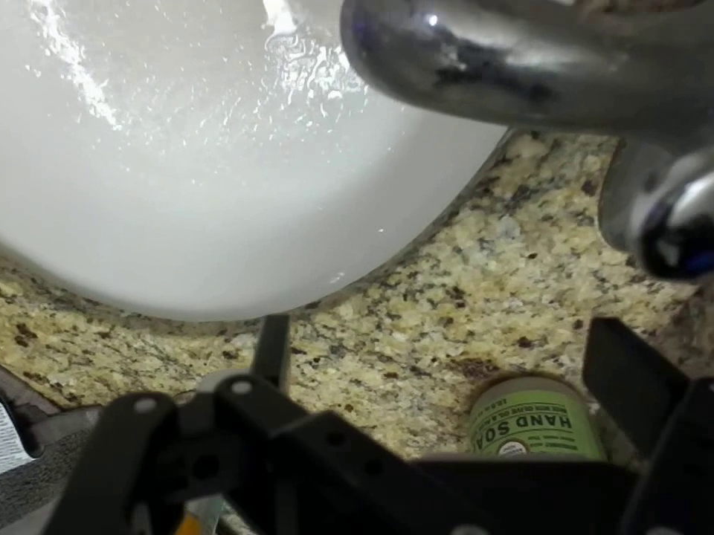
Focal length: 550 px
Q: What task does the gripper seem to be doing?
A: Reaching for the hand soap
Q: Please tell me the depth of the white sink basin at column 175, row 222 as seen from the camera.
A: 30.4 cm
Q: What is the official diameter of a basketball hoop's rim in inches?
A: A regulation basketball rim is 18 inches in diameter.
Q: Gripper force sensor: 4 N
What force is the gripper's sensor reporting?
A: The gripper's force sensor reports 4 N.
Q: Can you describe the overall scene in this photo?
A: The view looks down on a bathroom-style counter of speckled tan granite with a wet white sink and a shiny metal faucet. A green container labelled hand soap stands on the counter near the bottom. Black gripper parts fill much of the lower edge, with some grey material at the lower left.
Q: Who's closer to the camera, the spot at column 303, row 52 or the spot at column 222, row 174?
A: The spot at column 303, row 52
Q: Which is farther out, the chrome faucet at column 533, row 67 or the spot at column 111, row 133?
A: The spot at column 111, row 133
Q: In this photo, does the green hand soap bottle at column 535, row 420 lie less than 20 cm from the point the shot was taken from?
A: Nope
